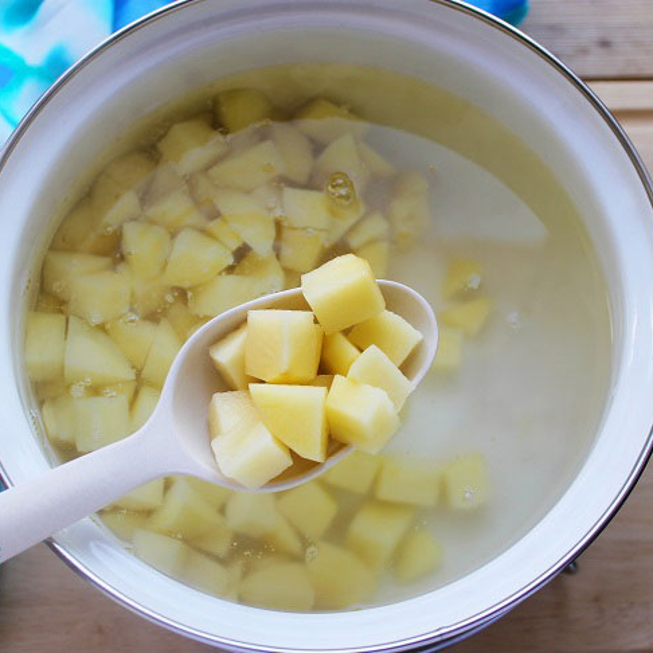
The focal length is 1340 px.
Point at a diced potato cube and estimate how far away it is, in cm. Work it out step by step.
Location: (343, 293)
Endpoints: (301, 286), (384, 301)
Span in pixels = sqrt((384 - 301)**2 + (301 - 286)**2) = 84 px
Physical span ~ 2.5 cm
Depth = focal length * physical span / span in pixels = 1340 * 2.5 / 84 = 39.9 cm
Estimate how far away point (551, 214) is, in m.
0.47
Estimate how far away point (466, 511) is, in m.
0.45
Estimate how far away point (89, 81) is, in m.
0.43
